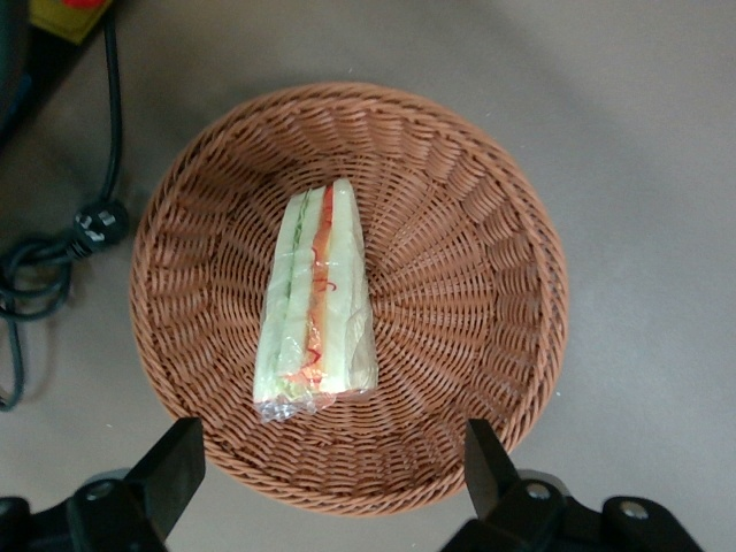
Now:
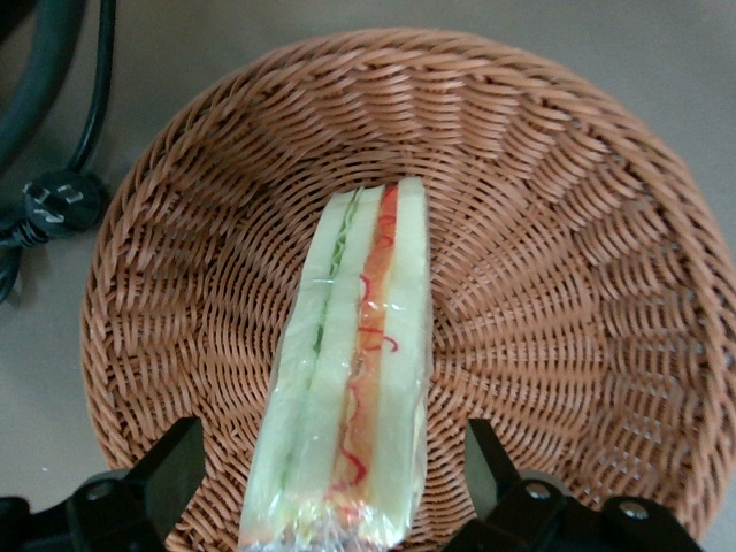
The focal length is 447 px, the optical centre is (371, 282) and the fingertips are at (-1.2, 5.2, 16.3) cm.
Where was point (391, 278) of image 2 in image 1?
[330, 246]
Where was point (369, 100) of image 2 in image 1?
[306, 130]
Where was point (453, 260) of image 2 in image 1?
[380, 231]
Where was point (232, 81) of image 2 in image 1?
[213, 129]
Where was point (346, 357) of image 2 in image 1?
[306, 297]
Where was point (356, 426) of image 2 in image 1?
[314, 334]
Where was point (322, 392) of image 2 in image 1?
[292, 318]
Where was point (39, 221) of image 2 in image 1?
[87, 240]
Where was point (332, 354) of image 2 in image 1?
[297, 296]
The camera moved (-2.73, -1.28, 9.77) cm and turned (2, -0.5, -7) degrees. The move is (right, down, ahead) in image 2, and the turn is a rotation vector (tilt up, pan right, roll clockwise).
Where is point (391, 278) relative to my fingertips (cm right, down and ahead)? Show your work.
Match in image 1: (330, 246)
Lens distortion: small
Without the rotation = (330, 246) rotated by (-2, 0.5, 7) degrees = (338, 257)
Parallax in x = 338 - 391 = -53 px
Pixels from centre = 338 - 371 = -33 px
Depth = (focal length · move right - pixels from centre · move ahead) / parallax = (447 · (-2.73) - (-33) · 9.77) / (-53) = (-1220.31 - (-322.41)) / (-53) = -897.9 / (-53) = 16.9 cm
Right of the camera = (x - centre x) · depth / focal length = (391 - 371) · 16.9 / 447 = 0.8 cm
Down from the camera = (y - centre y) · depth / focal length = (278 - 282) · 16.9 / 447 = -0.2 cm
From the fingertips = (right, down, depth) - fingertips = (0.8, -0.2, 16.9) - (-1.2, 5.2, 16.3) = (2.0, -5.4, 0.6) cm
If I closed now, would that point be between the fingertips? no
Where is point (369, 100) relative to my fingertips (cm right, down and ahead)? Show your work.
Match in image 1: (306, 130)
Lens distortion: small
Without the rotation = (306, 130) rotated by (-2, 0.5, 7) degrees = (329, 141)
Parallax in y = 141 - 100 = 41 px
Pixels from centre = 141 - 282 = -141 px
Depth = (focal length · move down - pixels from centre · move ahead) / parallax = (447 · (-1.28) - (-141) · 9.77) / 41 = (-572.16 - (-1377.57)) / 41 = 805.41 / 41 = 19.6 cm
Right of the camera = (x - centre x) · depth / focal length = (369 - 371) · 19.6 / 447 = -0.1 cm
Down from the camera = (y - centre y) · depth / focal length = (100 - 282) · 19.6 / 447 = -8.0 cm
From the fingertips = (right, down, depth) - fingertips = (-0.1, -8.0, 19.6) - (-1.2, 5.2, 16.3) = (1.1, -13.2, 3.3) cm
If I closed now, would that point be between the fingertips? no
